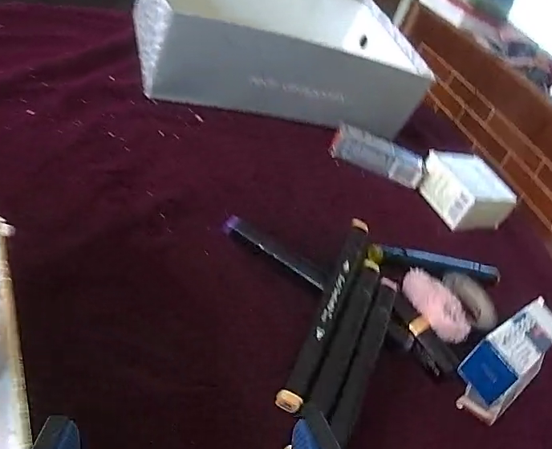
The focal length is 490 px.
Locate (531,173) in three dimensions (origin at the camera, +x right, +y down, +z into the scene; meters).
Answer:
(0.602, -0.139, 1.043)

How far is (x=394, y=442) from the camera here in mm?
255

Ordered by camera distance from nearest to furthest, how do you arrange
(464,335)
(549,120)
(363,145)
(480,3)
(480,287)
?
(464,335) < (480,287) < (363,145) < (549,120) < (480,3)

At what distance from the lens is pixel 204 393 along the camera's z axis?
234 mm

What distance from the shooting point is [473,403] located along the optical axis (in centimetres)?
29.4

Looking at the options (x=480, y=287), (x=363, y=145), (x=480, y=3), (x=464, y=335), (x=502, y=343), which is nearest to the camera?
(x=502, y=343)

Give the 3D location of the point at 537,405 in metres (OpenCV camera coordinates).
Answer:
(0.213, 0.129, 0.331)

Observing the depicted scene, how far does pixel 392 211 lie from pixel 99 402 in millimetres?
318

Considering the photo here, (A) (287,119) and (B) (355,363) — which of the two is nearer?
(B) (355,363)

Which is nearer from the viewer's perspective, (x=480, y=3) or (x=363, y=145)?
(x=363, y=145)

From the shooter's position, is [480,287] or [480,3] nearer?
[480,287]

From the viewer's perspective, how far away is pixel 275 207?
0.377 meters

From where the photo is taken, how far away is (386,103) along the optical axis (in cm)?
50.2

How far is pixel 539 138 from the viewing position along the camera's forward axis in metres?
1.023

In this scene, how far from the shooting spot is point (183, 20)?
375 millimetres

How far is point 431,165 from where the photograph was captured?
1.579 feet

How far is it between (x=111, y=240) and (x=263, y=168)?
165 mm

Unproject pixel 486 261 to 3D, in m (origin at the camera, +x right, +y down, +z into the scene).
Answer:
(0.208, 0.029, 0.453)

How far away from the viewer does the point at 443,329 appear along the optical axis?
30.6 centimetres

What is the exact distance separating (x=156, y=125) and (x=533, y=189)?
947 millimetres

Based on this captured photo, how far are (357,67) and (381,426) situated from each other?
328 millimetres

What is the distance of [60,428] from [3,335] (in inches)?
4.09

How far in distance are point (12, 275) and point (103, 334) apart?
6.3 centimetres
